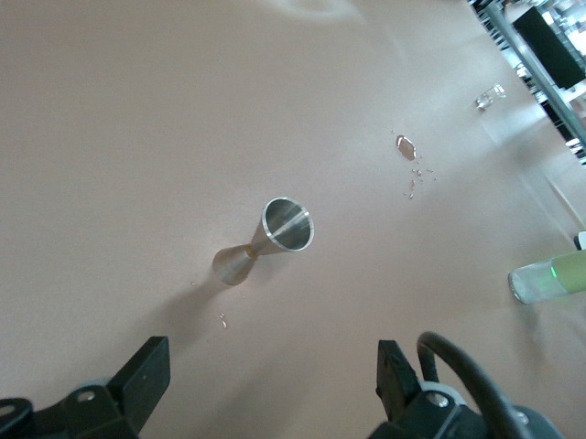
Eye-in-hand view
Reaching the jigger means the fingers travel 0.2 centimetres right, 4.7 centimetres up and 15.3 centimetres forward.
